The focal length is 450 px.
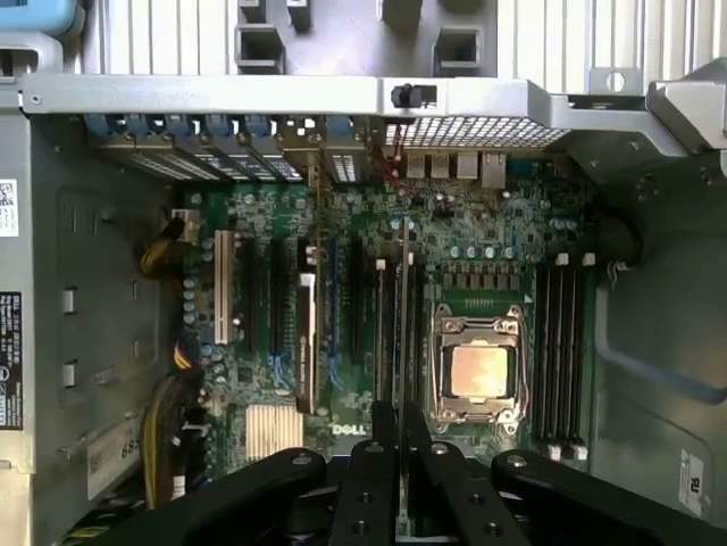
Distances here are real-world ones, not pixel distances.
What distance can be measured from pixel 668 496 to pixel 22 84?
0.400 meters

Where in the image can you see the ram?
(406, 306)

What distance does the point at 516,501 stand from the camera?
0.319 ft

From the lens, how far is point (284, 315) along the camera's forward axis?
349 mm

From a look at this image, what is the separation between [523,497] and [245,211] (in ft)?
0.980

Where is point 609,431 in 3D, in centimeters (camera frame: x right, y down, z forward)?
(18.2, 11.3, 32.7)

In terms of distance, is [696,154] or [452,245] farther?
[452,245]

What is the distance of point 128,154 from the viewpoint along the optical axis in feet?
0.824

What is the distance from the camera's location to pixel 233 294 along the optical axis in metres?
0.348

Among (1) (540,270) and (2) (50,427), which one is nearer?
(2) (50,427)

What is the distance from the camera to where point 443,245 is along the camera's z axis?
0.347 meters

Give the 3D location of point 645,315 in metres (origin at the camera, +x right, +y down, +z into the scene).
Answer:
(0.185, 0.025, 0.290)

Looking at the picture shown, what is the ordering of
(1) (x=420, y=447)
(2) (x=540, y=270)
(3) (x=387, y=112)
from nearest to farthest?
(1) (x=420, y=447) → (3) (x=387, y=112) → (2) (x=540, y=270)

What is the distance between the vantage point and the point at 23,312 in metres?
0.203

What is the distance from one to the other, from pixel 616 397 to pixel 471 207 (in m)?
0.173

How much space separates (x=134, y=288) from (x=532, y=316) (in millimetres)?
288

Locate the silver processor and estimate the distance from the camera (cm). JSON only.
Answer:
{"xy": [477, 371], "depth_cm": 34.3}

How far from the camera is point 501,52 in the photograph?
361 mm

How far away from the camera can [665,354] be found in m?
0.267
